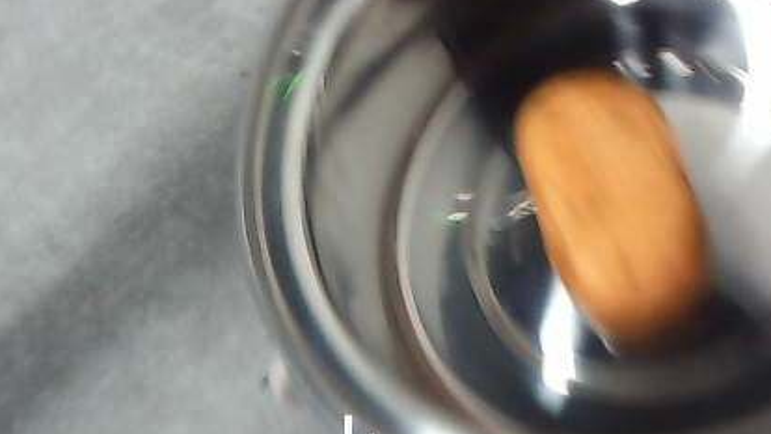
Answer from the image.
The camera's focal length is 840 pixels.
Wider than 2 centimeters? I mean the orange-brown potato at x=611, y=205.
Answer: Yes
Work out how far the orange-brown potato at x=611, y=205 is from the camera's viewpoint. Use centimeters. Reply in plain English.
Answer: The camera is separated from the orange-brown potato at x=611, y=205 by 26.9 centimeters.
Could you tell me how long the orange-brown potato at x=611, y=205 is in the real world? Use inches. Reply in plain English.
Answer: At its longest, the orange-brown potato at x=611, y=205 measures roughly 3.9 inches.
